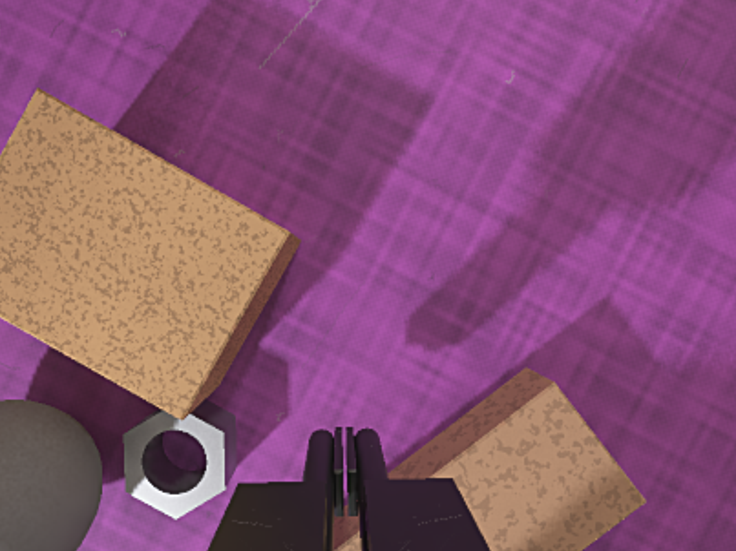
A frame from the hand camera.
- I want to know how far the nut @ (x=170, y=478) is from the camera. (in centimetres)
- 14.7 centimetres
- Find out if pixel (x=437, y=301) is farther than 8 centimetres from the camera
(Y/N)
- Y
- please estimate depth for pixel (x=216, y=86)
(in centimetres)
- 15.5 centimetres
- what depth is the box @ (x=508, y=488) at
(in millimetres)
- 141 millimetres
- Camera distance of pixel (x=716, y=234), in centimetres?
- 16.7 centimetres
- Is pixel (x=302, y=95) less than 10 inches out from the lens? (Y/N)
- Y
